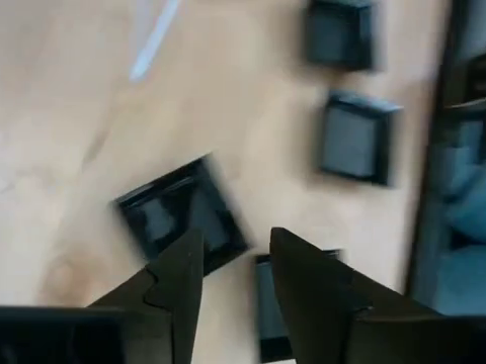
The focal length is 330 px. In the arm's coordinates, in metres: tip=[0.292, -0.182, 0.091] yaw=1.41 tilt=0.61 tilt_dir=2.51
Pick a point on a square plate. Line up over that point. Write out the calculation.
Square plate: pixel (180, 214)
Where the gripper would land: (165, 244)
Error right in the image ~ 0.007 m
Error up in the image ~ 0.017 m
Image right, in the arm's axes = (cos(yaw), sin(yaw)) = (cos(1.41), sin(1.41)) = (0.160, 0.987)
Image up, in the arm's axes = (-sin(yaw), cos(yaw)) = (-0.987, 0.160)
Move = error right * image right + error up * image up = 0.007 * (0.160, 0.987) + 0.017 * (-0.987, 0.160) = (-0.016, 0.010) m
Goal = tip + move = (0.292, -0.182) + (-0.016, 0.010) = (0.276, -0.172) m
Length of the move = sqrt((-0.016)**2 + 0.010**2) = 0.019 m
Lined up before the move (within 0.02 m)? 0.019 < 0.02, so yes
